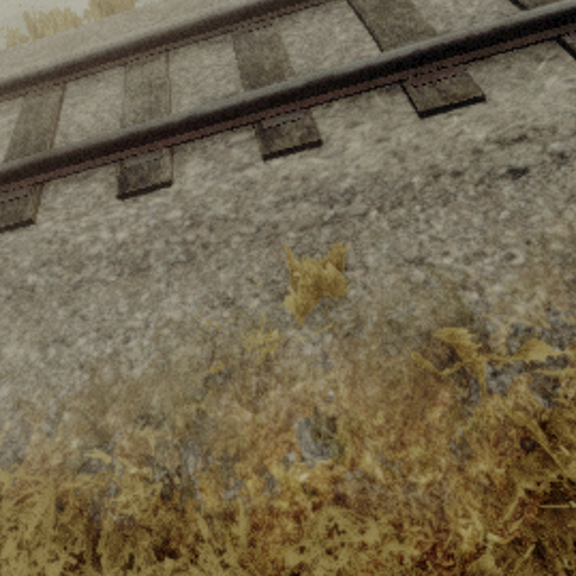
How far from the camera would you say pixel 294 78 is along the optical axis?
489 centimetres

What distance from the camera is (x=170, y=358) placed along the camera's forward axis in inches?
144

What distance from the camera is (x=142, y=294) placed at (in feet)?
13.1

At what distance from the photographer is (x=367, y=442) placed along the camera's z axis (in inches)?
134

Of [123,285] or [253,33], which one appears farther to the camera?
[253,33]

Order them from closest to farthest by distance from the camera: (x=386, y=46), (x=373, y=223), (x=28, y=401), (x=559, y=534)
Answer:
(x=559, y=534) → (x=28, y=401) → (x=373, y=223) → (x=386, y=46)

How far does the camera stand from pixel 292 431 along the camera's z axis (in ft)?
11.3

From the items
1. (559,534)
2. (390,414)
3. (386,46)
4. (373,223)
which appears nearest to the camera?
(559,534)

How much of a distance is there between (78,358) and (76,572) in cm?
102

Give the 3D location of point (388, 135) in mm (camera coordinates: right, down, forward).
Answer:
(597, -948, 4280)

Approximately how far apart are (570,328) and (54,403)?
2.51m

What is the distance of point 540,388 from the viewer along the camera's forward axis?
3.39 metres

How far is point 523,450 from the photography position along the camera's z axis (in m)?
3.36

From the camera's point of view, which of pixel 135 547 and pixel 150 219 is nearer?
pixel 135 547

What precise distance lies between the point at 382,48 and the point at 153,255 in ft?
7.50

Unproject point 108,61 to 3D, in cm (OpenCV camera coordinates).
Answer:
(-159, -202, 571)

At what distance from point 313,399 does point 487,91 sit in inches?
88.9

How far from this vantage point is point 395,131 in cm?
429

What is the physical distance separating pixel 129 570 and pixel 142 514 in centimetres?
34

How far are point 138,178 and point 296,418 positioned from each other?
1.93 meters

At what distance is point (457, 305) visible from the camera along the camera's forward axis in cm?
357

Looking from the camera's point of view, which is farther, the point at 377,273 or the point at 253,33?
the point at 253,33

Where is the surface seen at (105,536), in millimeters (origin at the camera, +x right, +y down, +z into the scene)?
(-859, 1117, 3312)
